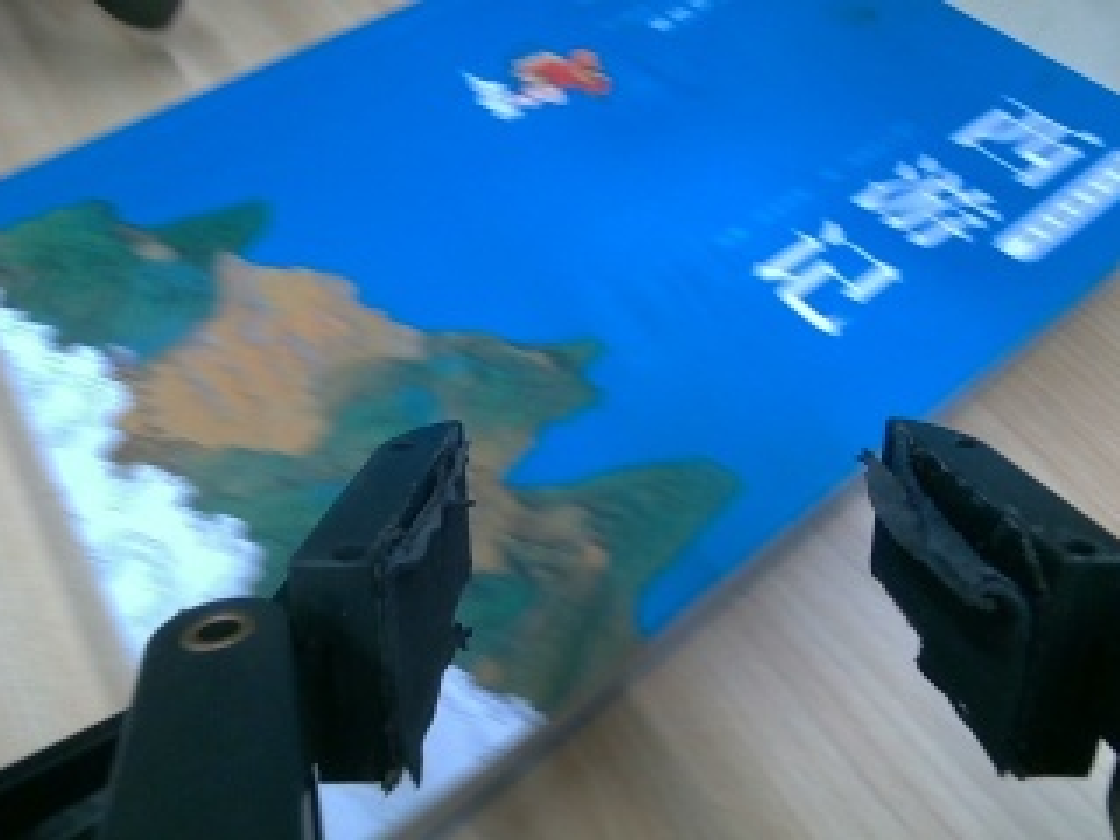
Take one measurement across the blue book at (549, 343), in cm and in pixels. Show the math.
Real size ≈ 24.2 cm
Opposite edges: (87, 550), (1107, 94)
Apparent size = sqrt((1107 - 87)^2 + (550 - 94)^2) = 1117 px
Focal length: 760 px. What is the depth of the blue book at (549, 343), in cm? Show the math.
Distance = focal length * real size / apparent size = 760 * 24.2 / 1117 = 16.5 cm
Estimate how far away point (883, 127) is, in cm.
18.4
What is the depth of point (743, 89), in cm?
19.2
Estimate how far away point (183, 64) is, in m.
0.232
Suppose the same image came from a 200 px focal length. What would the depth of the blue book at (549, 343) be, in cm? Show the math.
Distance = focal length * real size / apparent size = 200 * 24.2 / 1117 = 4.3 cm
